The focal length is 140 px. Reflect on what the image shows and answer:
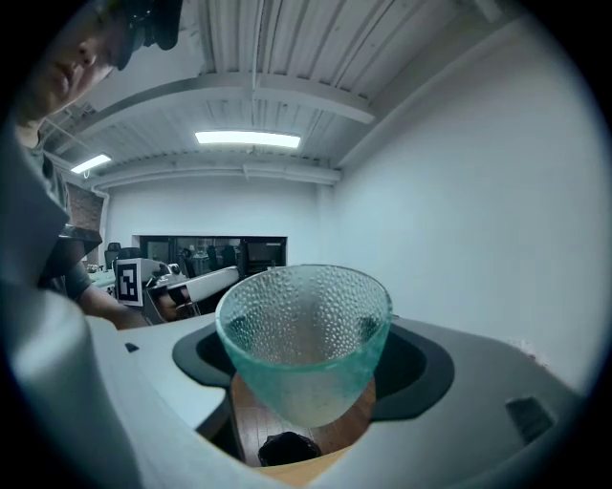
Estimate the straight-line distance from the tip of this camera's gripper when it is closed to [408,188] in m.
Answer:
1.586

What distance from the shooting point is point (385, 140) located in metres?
1.360

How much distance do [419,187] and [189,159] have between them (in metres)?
3.690

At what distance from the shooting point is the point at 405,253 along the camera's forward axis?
127.1cm

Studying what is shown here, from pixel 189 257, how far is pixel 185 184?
184.6cm

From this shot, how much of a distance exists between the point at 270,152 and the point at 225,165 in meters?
0.962

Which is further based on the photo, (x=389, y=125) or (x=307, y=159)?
(x=307, y=159)

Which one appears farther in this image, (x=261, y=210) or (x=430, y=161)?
(x=261, y=210)

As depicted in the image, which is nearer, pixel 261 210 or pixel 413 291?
pixel 413 291

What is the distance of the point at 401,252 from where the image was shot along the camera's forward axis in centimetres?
133.0

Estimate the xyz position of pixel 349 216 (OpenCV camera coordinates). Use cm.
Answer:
(71.2, -39.8, 226.4)

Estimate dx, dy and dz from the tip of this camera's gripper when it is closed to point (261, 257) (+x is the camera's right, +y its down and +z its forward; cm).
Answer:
(-97.6, 31.8, 304.6)

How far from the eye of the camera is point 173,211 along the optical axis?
7.842ft

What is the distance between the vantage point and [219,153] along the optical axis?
2.322 m

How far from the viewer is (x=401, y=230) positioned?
52.07 inches

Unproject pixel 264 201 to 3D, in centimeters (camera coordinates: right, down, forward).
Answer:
(-85.9, -83.7, 291.2)

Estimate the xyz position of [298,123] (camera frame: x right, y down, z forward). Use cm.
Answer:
(-9.7, -172.8, 178.5)

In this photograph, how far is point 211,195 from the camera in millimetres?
2616

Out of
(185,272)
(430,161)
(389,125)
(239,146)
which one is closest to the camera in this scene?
(430,161)

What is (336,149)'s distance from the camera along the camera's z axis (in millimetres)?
2343

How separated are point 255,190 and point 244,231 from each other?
0.893m

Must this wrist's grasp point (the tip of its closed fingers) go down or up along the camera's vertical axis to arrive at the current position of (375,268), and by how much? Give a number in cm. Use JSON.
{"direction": "down", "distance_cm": 30.4}

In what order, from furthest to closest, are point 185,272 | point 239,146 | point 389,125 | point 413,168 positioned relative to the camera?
point 185,272 → point 239,146 → point 389,125 → point 413,168

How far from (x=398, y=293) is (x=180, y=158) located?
4.238m

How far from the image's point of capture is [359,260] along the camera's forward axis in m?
2.050

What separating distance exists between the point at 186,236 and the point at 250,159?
2110mm

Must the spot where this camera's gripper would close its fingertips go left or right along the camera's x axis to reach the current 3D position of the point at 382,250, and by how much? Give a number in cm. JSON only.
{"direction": "right", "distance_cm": 92.3}
